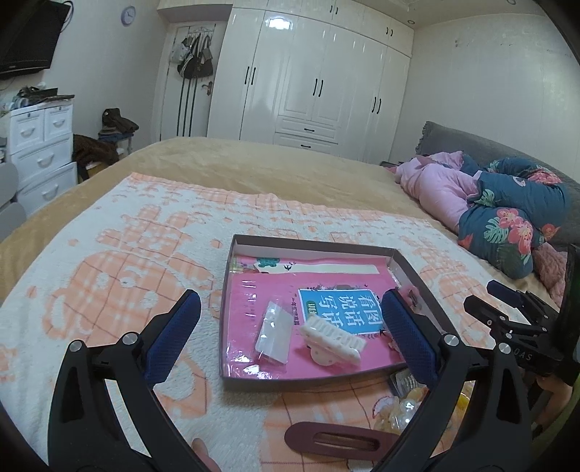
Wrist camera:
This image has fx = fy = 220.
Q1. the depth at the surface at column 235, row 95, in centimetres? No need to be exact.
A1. 216 centimetres

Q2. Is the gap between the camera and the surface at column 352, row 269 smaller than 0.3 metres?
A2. no

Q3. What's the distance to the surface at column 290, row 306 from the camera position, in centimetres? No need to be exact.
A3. 28 centimetres

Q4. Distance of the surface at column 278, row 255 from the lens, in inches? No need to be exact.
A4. 14 inches

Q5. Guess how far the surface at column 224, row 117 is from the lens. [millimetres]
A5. 2261 millimetres

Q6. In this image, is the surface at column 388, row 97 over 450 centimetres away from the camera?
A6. no

